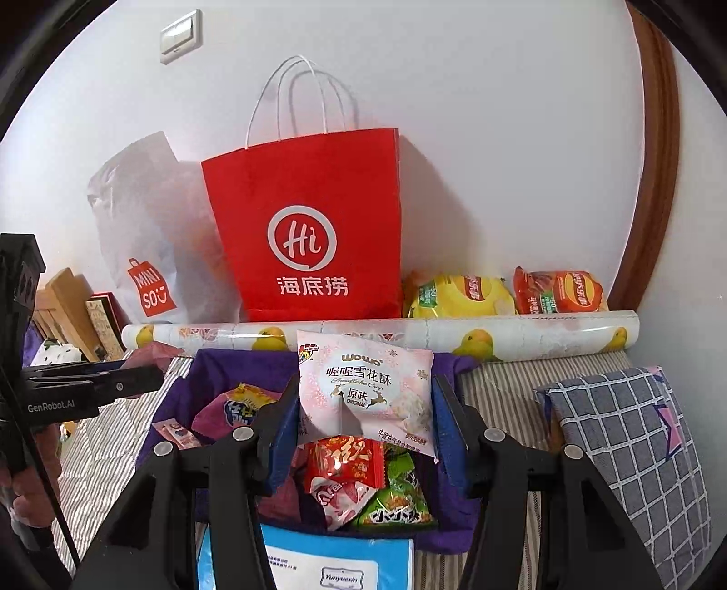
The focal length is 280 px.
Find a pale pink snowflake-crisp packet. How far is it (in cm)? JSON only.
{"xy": [364, 390], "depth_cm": 9.8}
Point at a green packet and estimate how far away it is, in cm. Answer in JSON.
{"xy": [399, 499], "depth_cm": 17.8}
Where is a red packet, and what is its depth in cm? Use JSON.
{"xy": [341, 467], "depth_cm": 18.8}
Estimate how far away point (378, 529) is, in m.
0.17
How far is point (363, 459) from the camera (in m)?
0.19
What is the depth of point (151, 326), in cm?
35.6
